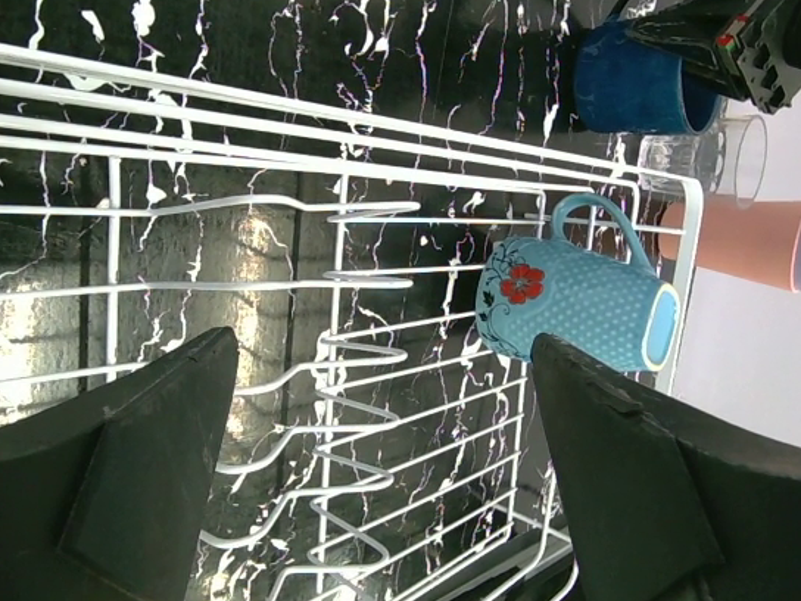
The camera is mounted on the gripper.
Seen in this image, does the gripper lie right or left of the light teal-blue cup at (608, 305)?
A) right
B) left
B)
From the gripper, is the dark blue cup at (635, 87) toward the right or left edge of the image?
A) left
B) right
B)
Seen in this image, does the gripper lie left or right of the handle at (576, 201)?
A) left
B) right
A)
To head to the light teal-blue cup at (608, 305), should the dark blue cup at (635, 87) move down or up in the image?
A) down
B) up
A)
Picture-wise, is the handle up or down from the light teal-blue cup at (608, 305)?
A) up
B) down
A)
